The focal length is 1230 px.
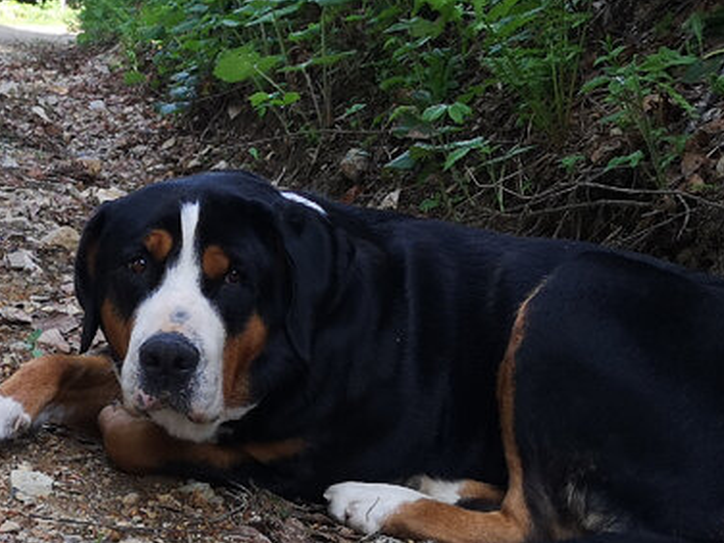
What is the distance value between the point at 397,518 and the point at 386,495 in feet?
0.32

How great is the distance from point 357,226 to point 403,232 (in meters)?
0.16

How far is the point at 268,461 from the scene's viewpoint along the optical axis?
3.48 meters

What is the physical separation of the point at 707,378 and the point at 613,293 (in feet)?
1.06

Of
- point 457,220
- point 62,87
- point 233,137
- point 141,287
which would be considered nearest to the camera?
point 141,287

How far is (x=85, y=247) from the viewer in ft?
11.2

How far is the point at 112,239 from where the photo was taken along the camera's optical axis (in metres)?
3.33

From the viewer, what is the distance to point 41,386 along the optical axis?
3410 millimetres

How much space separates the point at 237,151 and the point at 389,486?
3.41 metres

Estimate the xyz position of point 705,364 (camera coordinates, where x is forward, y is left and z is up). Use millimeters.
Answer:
(3460, -840, -226)

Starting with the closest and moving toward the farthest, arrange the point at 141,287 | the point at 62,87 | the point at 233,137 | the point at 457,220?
the point at 141,287, the point at 457,220, the point at 233,137, the point at 62,87

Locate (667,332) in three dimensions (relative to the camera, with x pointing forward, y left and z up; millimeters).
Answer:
(3519, -765, -148)

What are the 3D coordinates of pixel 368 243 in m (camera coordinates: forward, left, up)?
(3.83, -0.01, 0.09)

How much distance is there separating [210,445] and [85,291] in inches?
22.0

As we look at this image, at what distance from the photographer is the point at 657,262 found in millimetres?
3713

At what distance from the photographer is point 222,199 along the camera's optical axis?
3.31 meters

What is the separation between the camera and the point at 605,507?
134 inches

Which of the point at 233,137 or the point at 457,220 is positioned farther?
the point at 233,137

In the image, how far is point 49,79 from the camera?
11.1 metres

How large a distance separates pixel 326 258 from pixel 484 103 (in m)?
2.04

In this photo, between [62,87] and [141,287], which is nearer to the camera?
[141,287]

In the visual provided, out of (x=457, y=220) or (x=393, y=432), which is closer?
(x=393, y=432)

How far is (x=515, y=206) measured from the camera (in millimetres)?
4934
